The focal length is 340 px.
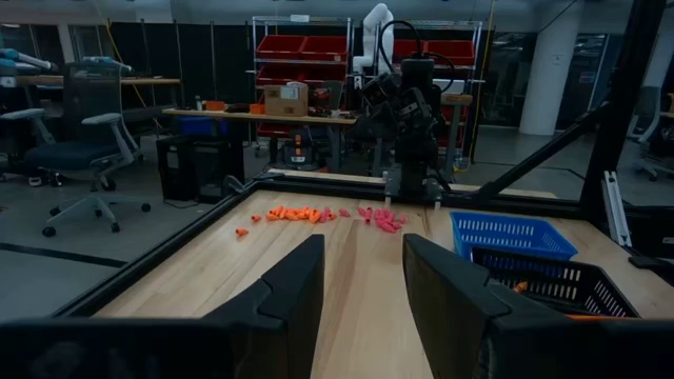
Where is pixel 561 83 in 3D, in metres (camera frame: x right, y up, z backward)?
(3.164, 1.551, -4.804)

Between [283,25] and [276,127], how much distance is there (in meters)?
1.79

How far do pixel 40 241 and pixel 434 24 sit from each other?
4.33 metres

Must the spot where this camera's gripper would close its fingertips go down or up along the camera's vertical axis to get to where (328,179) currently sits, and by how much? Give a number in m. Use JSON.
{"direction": "up", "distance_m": 0.052}

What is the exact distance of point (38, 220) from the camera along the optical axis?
2.52m

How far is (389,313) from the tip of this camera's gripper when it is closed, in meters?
0.32

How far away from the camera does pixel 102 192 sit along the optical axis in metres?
3.09

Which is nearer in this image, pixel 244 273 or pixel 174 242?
pixel 244 273

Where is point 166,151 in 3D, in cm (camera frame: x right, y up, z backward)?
(-149.5, 36.1, -294.2)

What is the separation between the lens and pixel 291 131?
3.07 meters

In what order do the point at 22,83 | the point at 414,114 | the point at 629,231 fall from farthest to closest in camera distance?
the point at 22,83, the point at 629,231, the point at 414,114

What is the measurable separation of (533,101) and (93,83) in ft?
17.24

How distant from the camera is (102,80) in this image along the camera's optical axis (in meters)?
2.40

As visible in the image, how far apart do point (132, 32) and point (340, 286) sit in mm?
5592

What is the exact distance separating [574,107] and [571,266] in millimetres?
5800

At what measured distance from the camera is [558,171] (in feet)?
13.29

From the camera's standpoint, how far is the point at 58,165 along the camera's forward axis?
2.21 metres

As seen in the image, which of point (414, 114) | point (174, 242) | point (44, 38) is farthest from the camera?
point (44, 38)

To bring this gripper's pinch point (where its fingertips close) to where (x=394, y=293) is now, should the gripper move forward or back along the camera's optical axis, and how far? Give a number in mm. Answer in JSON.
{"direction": "forward", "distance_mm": 331}

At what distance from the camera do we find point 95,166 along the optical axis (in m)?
2.32

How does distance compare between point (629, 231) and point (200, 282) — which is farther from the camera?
point (629, 231)

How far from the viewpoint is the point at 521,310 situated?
0.200ft

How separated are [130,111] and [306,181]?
3157 millimetres

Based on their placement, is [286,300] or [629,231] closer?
[286,300]

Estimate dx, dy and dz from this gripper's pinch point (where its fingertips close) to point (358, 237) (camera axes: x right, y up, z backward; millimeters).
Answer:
(23, -59, -484)

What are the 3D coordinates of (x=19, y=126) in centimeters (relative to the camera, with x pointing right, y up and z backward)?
(-268.1, 55.2, -282.9)

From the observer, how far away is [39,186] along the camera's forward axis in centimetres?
320.3
